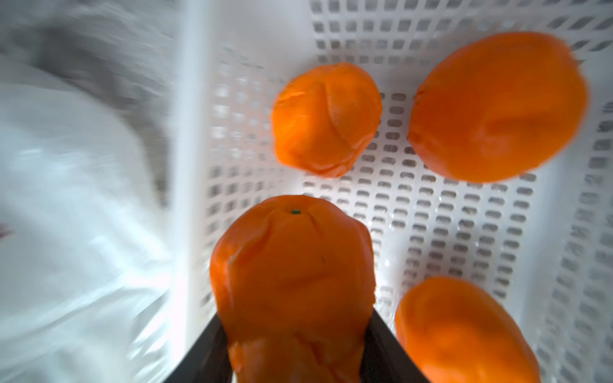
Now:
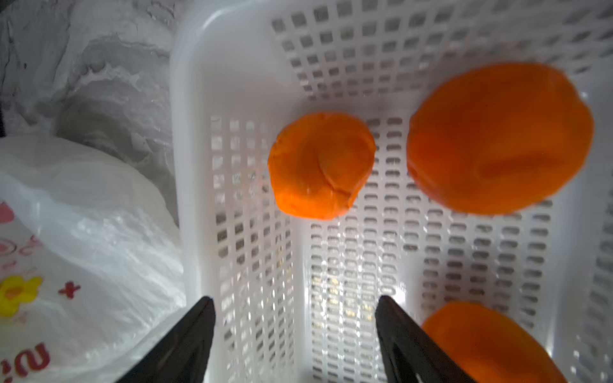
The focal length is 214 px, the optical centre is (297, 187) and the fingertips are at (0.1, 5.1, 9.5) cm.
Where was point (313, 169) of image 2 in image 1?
[320, 114]
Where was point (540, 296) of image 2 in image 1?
[511, 280]
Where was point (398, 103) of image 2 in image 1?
[405, 77]
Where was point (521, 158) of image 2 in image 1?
[525, 116]
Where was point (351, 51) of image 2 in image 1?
[373, 4]
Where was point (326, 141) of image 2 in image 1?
[338, 88]
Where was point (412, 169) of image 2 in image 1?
[414, 133]
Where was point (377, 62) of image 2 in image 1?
[396, 21]
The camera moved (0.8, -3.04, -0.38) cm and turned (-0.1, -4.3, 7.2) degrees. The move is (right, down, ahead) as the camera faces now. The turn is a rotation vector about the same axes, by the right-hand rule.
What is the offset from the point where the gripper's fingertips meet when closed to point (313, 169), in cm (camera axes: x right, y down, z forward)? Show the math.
Same point in image 1: (320, 114)
Lens distortion: small
With the camera's turn undone = (320, 114) rotated by (0.1, 4.3, -7.2) degrees = (327, 110)
Disparity in y = 110 - 169 = -59 px
Pixels from centre = 110 - 187 = -77 px
Depth = (focal length * move down - pixels from centre * move ahead) / disparity = (214 * (-3.04) - (-77) * (-0.38)) / (-59) = (-650.56 - 29.26) / (-59) = -679.82 / (-59) = 11.5 cm
Right of the camera = (x - centre x) * depth / focal length = (313 - 297) * 11.5 / 214 = 0.9 cm
Down from the camera = (y - centre y) * depth / focal length = (169 - 187) * 11.5 / 214 = -1.0 cm
Offset = (right, down, depth) - fingertips = (0.9, -1.0, 11.5) - (0.1, 5.1, 9.5) = (0.8, -6.1, 2.0) cm
Between the fingers? no
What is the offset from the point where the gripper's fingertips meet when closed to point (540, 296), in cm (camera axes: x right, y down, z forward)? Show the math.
Same point in image 1: (511, 280)
Lens distortion: small
With the camera's turn undone = (511, 280) rotated by (0.1, 4.3, -7.2) degrees = (557, 257)
Disparity in y = 257 - 296 = -39 px
Pixels from centre = 257 - 187 = 70 px
Depth = (focal length * move down - pixels from centre * move ahead) / disparity = (214 * (-3.04) - 70 * (-0.38)) / (-39) = (-650.56 - (-26.6)) / (-39) = -623.96 / (-39) = 16.0 cm
Right of the camera: about 18.1 cm
Down from the camera: about 7.6 cm
Offset = (right, down, depth) - fingertips = (18.1, 7.6, 16.0) - (0.1, 5.1, 9.5) = (18.0, 2.5, 6.5) cm
Between the fingers? no
